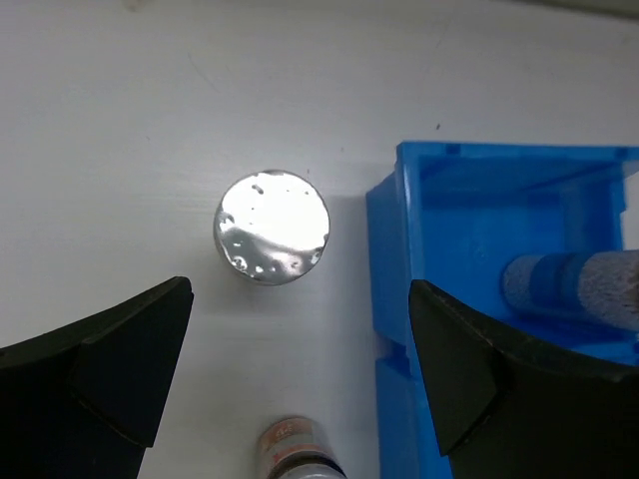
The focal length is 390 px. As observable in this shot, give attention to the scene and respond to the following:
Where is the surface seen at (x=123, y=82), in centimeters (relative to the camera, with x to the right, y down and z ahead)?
(-16.1, -13.7, 33.1)

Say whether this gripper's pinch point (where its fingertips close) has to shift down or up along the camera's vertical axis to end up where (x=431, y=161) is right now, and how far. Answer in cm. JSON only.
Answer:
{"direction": "up", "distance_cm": 7.3}

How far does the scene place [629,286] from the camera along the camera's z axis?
25.5 centimetres

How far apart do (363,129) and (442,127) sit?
82 mm

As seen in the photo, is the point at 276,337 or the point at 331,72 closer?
the point at 276,337

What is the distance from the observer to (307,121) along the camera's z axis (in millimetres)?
359

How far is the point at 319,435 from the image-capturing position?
0.313 metres

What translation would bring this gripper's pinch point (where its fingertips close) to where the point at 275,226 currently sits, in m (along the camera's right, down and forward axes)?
(-0.013, -0.026, 0.050)

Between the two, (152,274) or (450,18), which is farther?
(450,18)

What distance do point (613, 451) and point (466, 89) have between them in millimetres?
404

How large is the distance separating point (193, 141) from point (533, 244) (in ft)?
1.123

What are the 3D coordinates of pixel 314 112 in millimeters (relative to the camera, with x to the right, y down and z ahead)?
(2, -121, 361)

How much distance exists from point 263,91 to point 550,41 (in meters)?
0.317

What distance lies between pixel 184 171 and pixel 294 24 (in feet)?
0.566

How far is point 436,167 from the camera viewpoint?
28.2 cm

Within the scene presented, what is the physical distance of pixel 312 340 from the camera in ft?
1.135

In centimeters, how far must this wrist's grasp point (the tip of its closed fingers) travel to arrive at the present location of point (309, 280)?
20.0

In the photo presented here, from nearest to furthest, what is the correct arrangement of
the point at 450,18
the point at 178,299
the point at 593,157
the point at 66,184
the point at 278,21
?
the point at 178,299, the point at 593,157, the point at 66,184, the point at 278,21, the point at 450,18

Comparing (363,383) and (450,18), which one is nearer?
(363,383)

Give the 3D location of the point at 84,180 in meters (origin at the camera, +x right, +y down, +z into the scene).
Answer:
(-0.187, -0.052, 0.320)

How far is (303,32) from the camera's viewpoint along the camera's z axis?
365mm

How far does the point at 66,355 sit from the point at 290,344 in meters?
0.275

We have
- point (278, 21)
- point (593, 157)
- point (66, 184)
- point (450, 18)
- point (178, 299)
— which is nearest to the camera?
point (178, 299)

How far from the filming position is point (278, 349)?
34.0 cm

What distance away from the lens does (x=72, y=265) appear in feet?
1.030

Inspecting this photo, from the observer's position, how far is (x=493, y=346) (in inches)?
3.24

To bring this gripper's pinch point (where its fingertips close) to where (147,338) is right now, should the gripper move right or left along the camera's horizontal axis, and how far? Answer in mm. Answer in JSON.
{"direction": "left", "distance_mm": 42}
